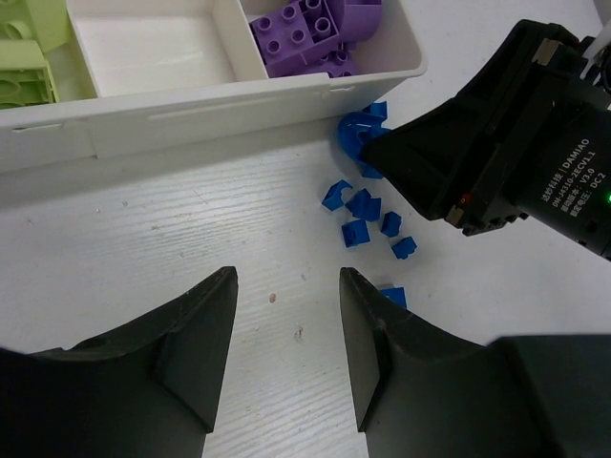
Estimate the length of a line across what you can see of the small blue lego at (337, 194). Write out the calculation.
Physical size ≈ 2.1 cm
Opposite edges: (329, 209), (345, 181)
Apparent size = √((345 - 329)² + (209 - 181)²) = 32 px
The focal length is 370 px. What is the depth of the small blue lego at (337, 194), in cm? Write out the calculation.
Depth = focal length · physical size / apparent size = 370 · 2.1 / 32 = 24.3 cm
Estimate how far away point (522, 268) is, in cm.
33.2
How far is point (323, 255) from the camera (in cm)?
24.7
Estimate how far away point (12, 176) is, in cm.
18.0
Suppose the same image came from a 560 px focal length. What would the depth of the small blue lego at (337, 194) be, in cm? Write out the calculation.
Depth = focal length · physical size / apparent size = 560 · 2.1 / 32 = 36.8 cm
